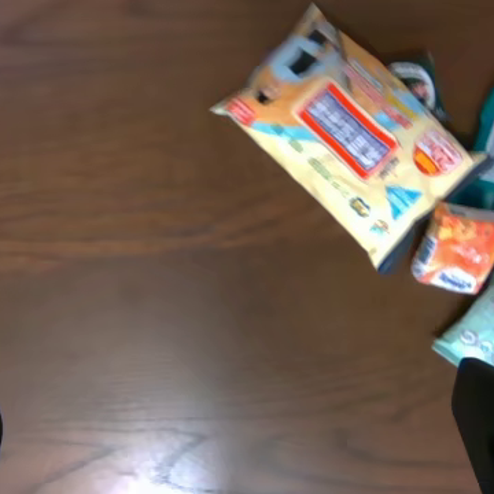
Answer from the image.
To grasp the wipes packet seen at (327,110), what opening width is needed? Tell me briefly. Answer: Best guess: 4.7 inches.
distance camera the wipes packet seen at (327,110)
Tell me briefly. Answer: About 15.5 inches.
Longest side of the wipes packet seen at (327,110) — how long? Tell me briefly. Answer: I make the wipes packet seen at (327,110) about 7.8 inches.
